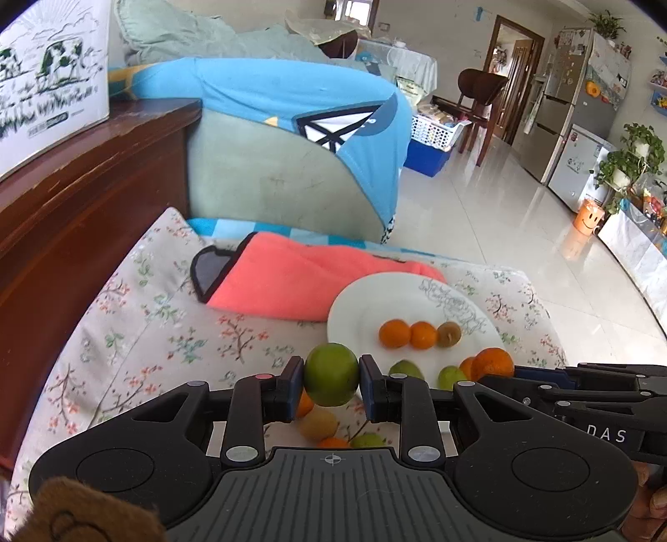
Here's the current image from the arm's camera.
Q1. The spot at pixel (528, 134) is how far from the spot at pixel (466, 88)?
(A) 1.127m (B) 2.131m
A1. A

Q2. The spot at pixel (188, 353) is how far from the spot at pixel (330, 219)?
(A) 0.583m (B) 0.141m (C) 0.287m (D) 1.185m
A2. C

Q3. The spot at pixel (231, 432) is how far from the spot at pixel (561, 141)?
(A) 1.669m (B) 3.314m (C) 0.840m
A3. B

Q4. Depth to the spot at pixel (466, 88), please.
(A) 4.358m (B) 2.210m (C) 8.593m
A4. B

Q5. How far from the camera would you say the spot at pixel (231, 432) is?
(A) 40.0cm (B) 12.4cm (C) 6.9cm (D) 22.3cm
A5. C

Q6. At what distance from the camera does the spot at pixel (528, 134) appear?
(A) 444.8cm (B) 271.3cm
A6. B

